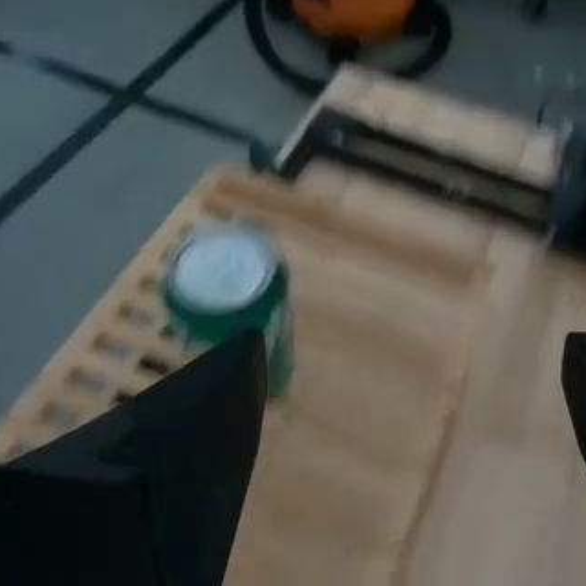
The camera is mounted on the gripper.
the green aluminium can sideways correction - 8.4 centimetres to the left
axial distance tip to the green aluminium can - 17.8 centimetres
